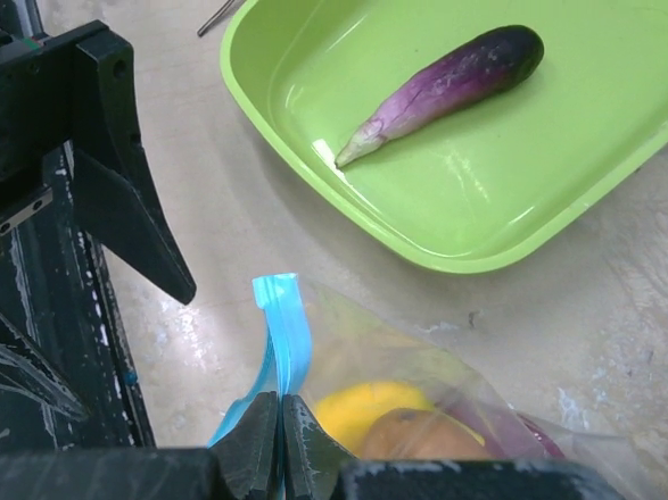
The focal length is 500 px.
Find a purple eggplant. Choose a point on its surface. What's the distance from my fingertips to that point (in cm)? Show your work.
Where the fingertips would meet: pixel (280, 400), depth ≈ 14.6 cm
Purple eggplant: pixel (446, 82), depth ≈ 36.1 cm
Ahead = object depth - fingertip depth = 36.1 - 14.6 = 21.5 cm
Right of the fingertips ≈ 11.9 cm
Down from the fingertips ≈ -18.1 cm
Straight-line distance = √(ahead² + right² + down²) = √(21.5² + 11.9² + (-18.1)²) = 30.5 cm
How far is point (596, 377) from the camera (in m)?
0.327
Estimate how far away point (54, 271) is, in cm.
43.4
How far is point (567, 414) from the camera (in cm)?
32.5
